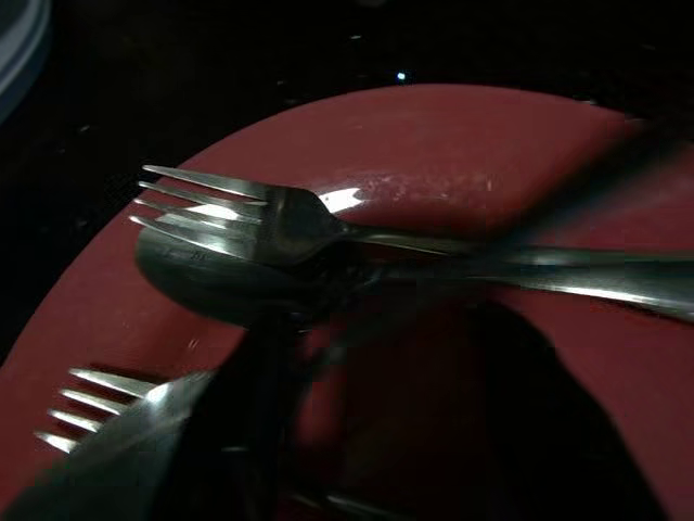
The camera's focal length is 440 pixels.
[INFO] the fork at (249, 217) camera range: 11.9 centimetres
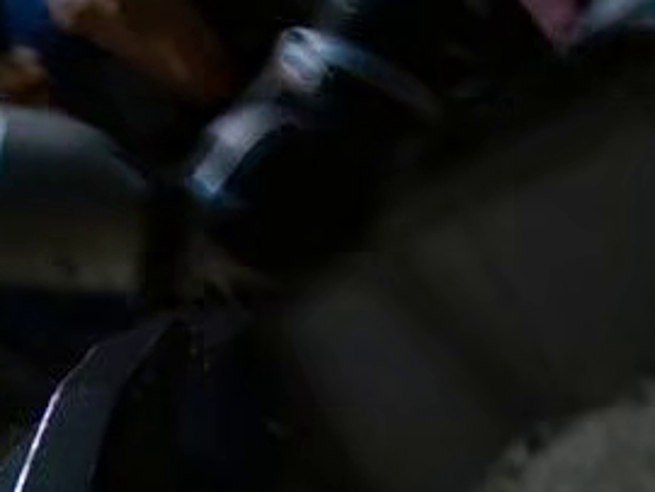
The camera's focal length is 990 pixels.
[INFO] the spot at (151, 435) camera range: 9.2 centimetres
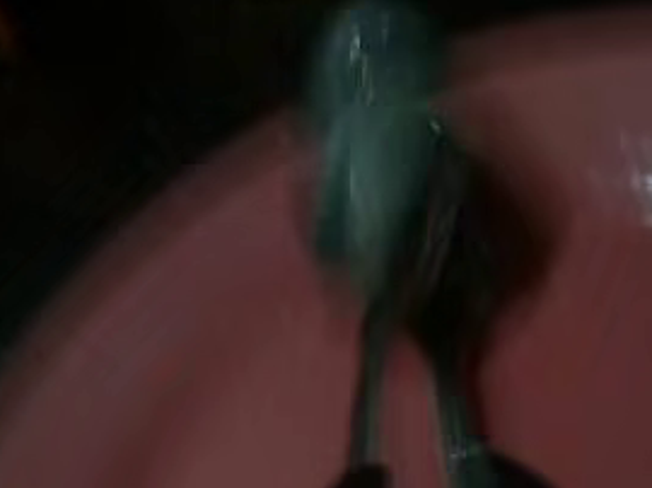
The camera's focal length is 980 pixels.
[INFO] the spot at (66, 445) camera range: 19.0 centimetres
